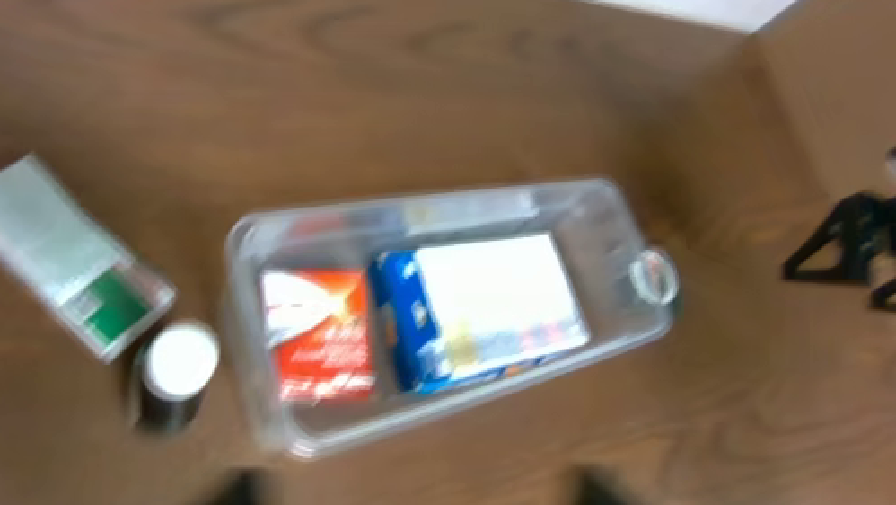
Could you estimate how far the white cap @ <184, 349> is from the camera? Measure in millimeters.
around 263 mm
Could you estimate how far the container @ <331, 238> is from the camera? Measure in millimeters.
around 379 mm
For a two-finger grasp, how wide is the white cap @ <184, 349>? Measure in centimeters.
around 4 cm
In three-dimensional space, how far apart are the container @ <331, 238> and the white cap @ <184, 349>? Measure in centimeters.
around 14 cm
